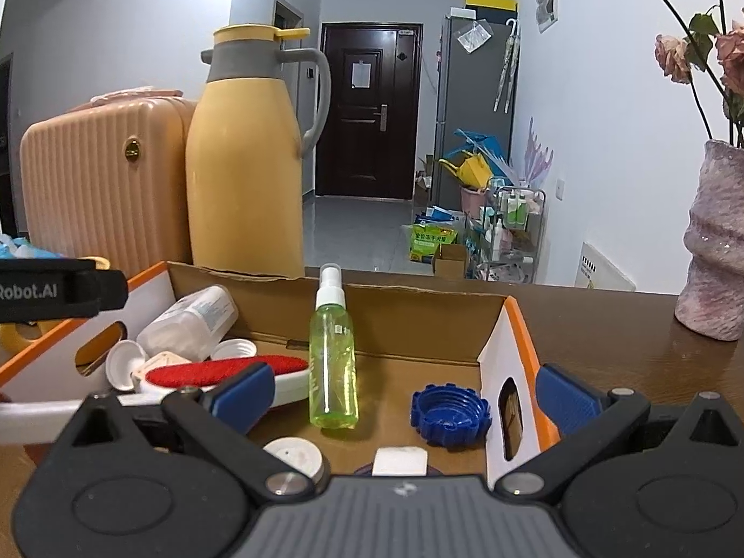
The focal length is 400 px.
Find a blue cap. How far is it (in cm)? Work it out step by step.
Pixel: (452, 415)
Edges: (410, 416), (491, 416)
Size in pixels = 491 - 410 = 81 px
Actual size ≈ 5.4 cm
Depth = focal length × actual size / size in pixels = 400 × 5.4 / 81 = 26.7 cm
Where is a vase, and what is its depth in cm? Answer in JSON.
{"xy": [732, 237], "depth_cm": 35.1}
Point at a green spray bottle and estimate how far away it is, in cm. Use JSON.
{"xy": [332, 357], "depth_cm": 26.4}
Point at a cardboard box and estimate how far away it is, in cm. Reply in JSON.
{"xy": [491, 367], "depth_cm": 30.1}
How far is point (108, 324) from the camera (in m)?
0.26
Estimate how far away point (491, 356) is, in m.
0.31
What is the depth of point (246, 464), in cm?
5.9
